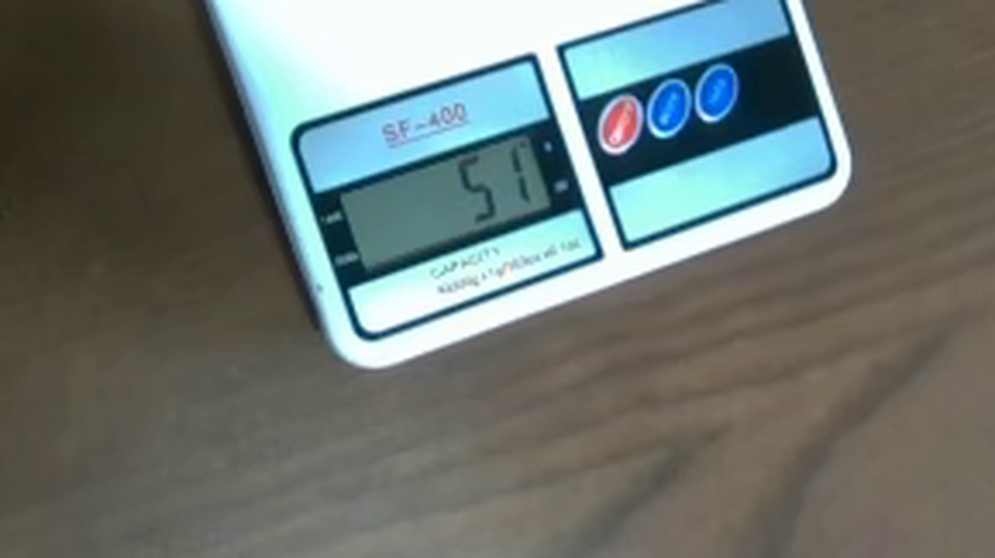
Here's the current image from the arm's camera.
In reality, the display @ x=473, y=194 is 2 cm wide.
